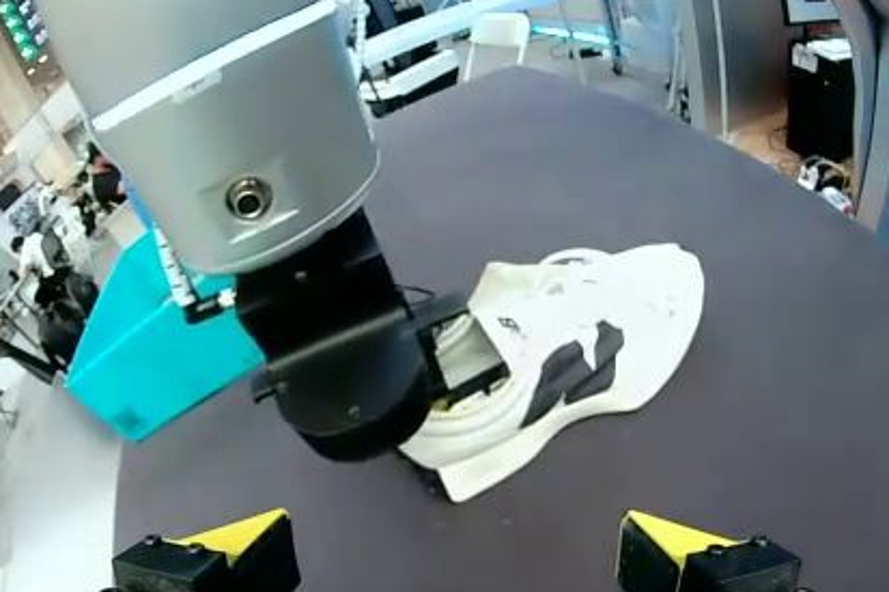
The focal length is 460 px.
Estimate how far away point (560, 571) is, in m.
0.277
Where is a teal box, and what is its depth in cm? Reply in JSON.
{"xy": [145, 367], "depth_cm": 45.4}
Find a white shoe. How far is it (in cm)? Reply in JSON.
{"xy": [588, 326], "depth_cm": 29.9}
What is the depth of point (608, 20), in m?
2.446
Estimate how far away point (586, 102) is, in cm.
71.9
